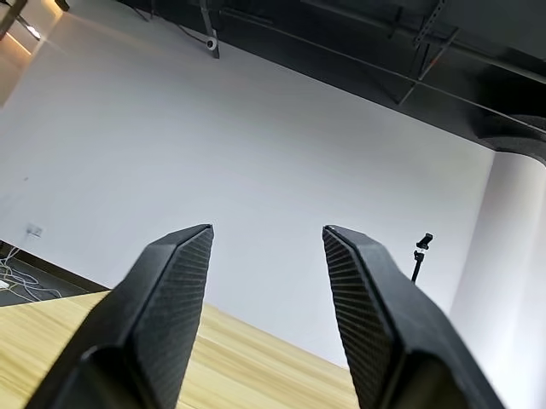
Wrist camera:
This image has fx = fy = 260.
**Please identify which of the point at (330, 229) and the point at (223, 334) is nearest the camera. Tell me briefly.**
The point at (330, 229).

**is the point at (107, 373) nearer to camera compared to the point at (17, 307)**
yep

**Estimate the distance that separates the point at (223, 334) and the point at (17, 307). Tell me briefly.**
About 16.5 inches apart.

